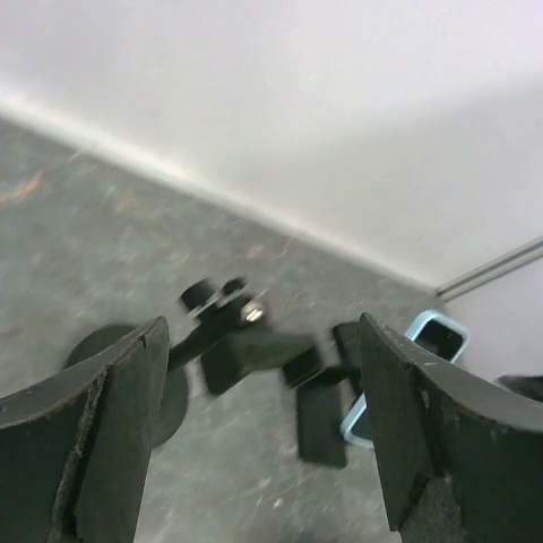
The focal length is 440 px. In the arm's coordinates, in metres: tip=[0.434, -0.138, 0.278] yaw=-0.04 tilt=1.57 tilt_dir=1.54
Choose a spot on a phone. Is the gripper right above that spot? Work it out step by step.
Phone: pixel (434, 330)
Spot straight below the gripper: (33, 487)
Error right in the picture ≈ 0.269 m
Error up in the picture ≈ 0.147 m
Picture right, in the arm's axes = (cos(yaw), sin(yaw)) = (cos(-0.04), sin(-0.04)) = (0.999, -0.040)
Picture up, in the arm's axes = (-sin(yaw), cos(yaw)) = (0.040, 0.999)
Move = error right × picture right + error up × picture up = 0.269 × (0.999, -0.040) + 0.147 × (0.040, 0.999) = (0.275, 0.136) m
Target = tip + move = (0.434, -0.138) + (0.275, 0.136) = (0.709, -0.002) m
Length of the move = √(0.275² + 0.136²) = 0.307 m
Lined up (within 0.02 m)? 0.307 ≥ 0.02, so no
